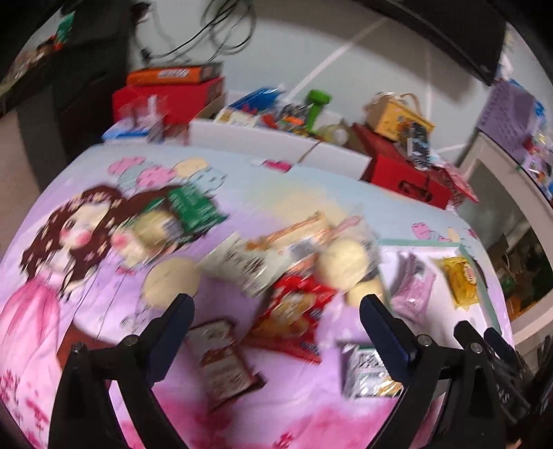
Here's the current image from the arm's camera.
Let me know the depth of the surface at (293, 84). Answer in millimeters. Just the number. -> 564
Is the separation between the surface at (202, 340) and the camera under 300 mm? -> Yes
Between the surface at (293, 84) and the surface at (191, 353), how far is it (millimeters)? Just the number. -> 743
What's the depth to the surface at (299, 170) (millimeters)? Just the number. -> 392
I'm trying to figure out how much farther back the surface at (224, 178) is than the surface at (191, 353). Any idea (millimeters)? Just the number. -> 180
